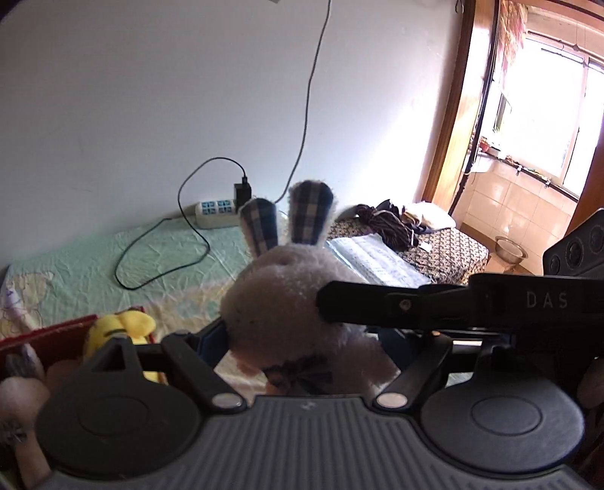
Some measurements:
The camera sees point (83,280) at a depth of forty-one centimetres.
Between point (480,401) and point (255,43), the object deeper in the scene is point (255,43).
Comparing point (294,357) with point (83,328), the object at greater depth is point (83,328).
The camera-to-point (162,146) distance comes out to fifty-four centimetres.
